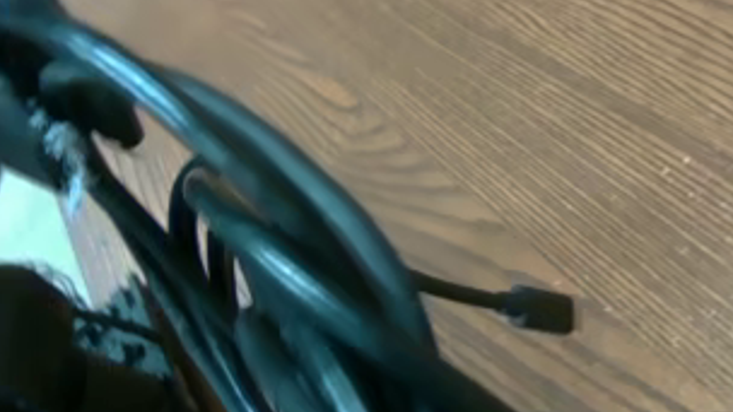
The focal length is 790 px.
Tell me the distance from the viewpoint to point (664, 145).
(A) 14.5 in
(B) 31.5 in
A
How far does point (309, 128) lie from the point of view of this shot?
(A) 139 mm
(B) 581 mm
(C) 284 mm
B
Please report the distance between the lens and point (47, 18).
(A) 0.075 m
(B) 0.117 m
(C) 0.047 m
B
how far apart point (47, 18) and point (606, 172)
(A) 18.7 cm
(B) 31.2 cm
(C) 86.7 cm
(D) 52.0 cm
B
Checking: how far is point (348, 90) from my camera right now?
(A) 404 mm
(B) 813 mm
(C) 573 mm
C
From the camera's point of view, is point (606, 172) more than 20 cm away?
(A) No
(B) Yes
B
